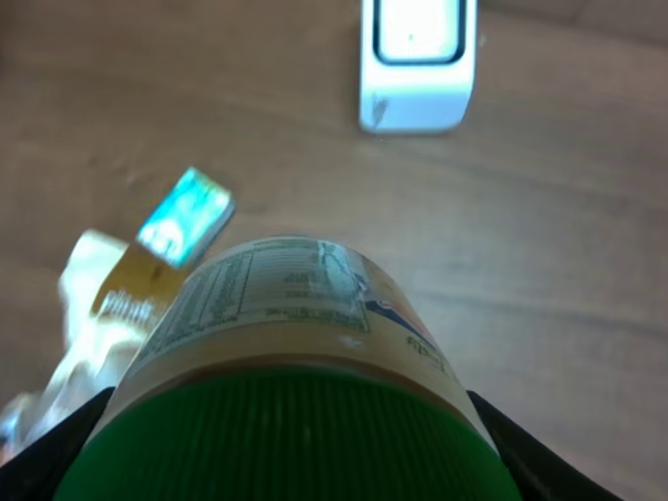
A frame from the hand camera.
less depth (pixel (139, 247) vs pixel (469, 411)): pixel (469, 411)
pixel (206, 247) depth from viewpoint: 15.4 in
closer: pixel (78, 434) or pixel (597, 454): pixel (78, 434)
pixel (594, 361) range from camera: 14.7 in
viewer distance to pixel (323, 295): 3.3 in
